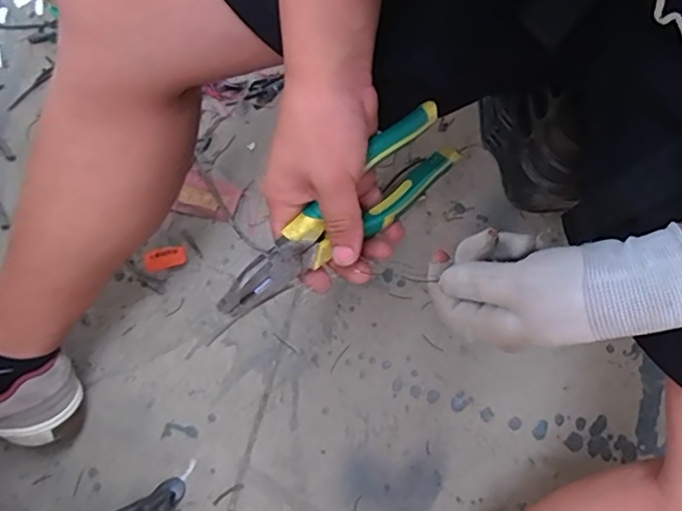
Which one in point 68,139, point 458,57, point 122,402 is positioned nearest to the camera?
point 458,57

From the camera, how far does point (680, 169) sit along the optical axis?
341 millimetres

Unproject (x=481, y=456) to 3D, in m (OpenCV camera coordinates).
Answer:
(0.160, 0.225, 0.637)

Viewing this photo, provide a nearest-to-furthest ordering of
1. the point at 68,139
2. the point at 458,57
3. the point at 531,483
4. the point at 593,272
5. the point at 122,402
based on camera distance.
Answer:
the point at 593,272 → the point at 458,57 → the point at 68,139 → the point at 531,483 → the point at 122,402

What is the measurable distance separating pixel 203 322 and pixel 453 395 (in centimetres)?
30.3

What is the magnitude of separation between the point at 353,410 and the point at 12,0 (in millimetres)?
688

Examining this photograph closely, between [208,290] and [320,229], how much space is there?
0.357m

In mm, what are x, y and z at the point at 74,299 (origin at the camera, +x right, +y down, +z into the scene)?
(-246, 41, 597)

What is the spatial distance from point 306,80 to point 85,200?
0.256 metres

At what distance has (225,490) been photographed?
68.2cm

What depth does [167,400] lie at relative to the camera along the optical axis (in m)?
0.711

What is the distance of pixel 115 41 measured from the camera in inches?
17.24

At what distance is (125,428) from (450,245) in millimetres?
427

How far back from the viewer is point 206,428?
0.695 meters

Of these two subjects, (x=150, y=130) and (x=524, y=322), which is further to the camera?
(x=150, y=130)

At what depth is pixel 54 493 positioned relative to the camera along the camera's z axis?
2.335 ft

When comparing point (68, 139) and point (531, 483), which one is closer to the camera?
point (68, 139)

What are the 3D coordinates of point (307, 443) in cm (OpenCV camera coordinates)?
(-3.3, 21.2, 67.4)

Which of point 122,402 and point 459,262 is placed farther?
point 122,402

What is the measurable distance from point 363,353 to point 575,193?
29.9 centimetres

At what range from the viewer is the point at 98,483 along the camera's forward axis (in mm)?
707

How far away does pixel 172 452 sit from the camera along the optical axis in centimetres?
69.8

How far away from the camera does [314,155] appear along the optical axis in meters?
0.359
